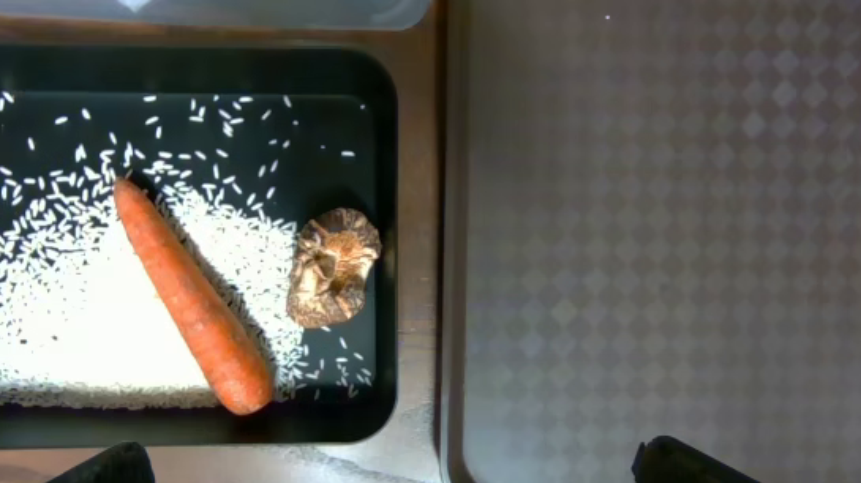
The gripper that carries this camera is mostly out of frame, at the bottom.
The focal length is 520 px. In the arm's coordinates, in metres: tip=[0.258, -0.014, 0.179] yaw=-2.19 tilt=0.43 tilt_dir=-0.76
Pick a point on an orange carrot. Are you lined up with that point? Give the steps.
Orange carrot: at (228, 357)
Where the gripper would land: (371, 336)
Offset right in the picture ≈ -0.071 m
Offset up in the picture ≈ -0.007 m
Picture right, in the arm's axes = (cos(yaw), sin(yaw)) = (cos(-2.19), sin(-2.19)) = (-0.580, -0.814)
Picture up, in the arm's axes = (-sin(yaw), cos(yaw)) = (0.814, -0.580)
Move = offset right · picture right + offset up · picture up = -0.071 · (-0.580, -0.814) + (-0.007) · (0.814, -0.580) = (0.035, 0.062) m
Goal = tip + move = (0.258, -0.014) + (0.035, 0.062) = (0.293, 0.048) m
Length of the move = √(0.035² + 0.062²) = 0.071 m
Lined up (within 0.02 m)? 0.071 ≥ 0.02, so no
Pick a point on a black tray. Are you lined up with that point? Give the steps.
Black tray: at (334, 76)
Where the gripper would land: (371, 336)
Offset right in the picture ≈ -0.021 m
Offset up in the picture ≈ 0.136 m
Picture right, in the arm's axes = (cos(yaw), sin(yaw)) = (cos(-2.19), sin(-2.19)) = (-0.580, -0.814)
Picture up, in the arm's axes = (-sin(yaw), cos(yaw)) = (0.814, -0.580)
Move = offset right · picture right + offset up · picture up = -0.021 · (-0.580, -0.814) + 0.136 · (0.814, -0.580) = (0.123, -0.062) m
Goal = tip + move = (0.258, -0.014) + (0.123, -0.062) = (0.381, -0.076) m
Length of the move = √(0.123² + (-0.062)²) = 0.138 m
Lined up (within 0.02 m)? 0.138 ≥ 0.02, so no
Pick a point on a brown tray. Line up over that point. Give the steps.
Brown tray: at (670, 123)
Where the gripper would land: (371, 336)
Offset right in the picture ≈ 0.166 m
Offset up in the picture ≈ 0.119 m
Picture right, in the arm's axes = (cos(yaw), sin(yaw)) = (cos(-2.19), sin(-2.19)) = (-0.580, -0.814)
Picture up, in the arm's axes = (-sin(yaw), cos(yaw)) = (0.814, -0.580)
Move = offset right · picture right + offset up · picture up = 0.166 · (-0.580, -0.814) + 0.119 · (0.814, -0.580) = (0.001, -0.204) m
Goal = tip + move = (0.258, -0.014) + (0.001, -0.204) = (0.259, -0.218) m
Length of the move = √(0.001² + (-0.204)²) = 0.204 m
Lined up already (within 0.02 m)? 0.204 ≥ 0.02, so no
